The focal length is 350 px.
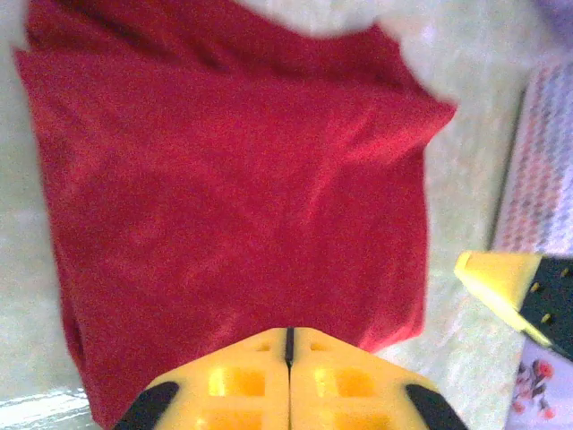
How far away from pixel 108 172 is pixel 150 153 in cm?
1.9

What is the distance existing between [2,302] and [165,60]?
0.129m

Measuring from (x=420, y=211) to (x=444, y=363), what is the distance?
24.6 centimetres

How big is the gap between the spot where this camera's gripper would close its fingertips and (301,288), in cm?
12.5

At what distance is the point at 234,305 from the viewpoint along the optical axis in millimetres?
190

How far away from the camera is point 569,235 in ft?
1.197

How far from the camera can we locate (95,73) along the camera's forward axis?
14.2 centimetres

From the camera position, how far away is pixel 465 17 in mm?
333

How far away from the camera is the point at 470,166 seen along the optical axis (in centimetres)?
38.7

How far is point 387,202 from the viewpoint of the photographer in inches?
10.35

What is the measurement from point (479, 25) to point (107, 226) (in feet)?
1.277

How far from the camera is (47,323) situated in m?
0.160

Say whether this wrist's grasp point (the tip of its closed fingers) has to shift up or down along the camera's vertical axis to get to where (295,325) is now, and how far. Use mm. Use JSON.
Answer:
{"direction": "down", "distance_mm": 38}

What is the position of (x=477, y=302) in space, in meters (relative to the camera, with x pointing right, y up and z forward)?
(0.251, -0.115, 0.458)

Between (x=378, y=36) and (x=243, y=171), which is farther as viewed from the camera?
(x=378, y=36)

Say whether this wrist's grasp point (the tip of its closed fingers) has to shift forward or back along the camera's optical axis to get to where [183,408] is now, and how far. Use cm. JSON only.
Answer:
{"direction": "back", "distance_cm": 3.8}

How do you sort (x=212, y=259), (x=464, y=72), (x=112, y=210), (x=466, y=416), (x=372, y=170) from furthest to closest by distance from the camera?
1. (x=466, y=416)
2. (x=464, y=72)
3. (x=372, y=170)
4. (x=212, y=259)
5. (x=112, y=210)

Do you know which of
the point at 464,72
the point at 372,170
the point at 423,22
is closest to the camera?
the point at 372,170

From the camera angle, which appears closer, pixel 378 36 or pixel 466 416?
pixel 378 36

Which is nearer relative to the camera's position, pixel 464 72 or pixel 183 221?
pixel 183 221

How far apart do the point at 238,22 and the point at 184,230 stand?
116mm

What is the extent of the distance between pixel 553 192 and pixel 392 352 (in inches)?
9.89

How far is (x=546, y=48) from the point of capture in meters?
0.463

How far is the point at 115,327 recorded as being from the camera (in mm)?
158

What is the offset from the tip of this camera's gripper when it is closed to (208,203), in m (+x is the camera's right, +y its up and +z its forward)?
(-0.041, 0.035, 0.082)

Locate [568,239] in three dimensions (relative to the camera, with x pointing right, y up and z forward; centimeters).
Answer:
(29.6, -2.6, 36.5)

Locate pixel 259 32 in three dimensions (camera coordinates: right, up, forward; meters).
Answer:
(-0.016, 0.103, 0.199)
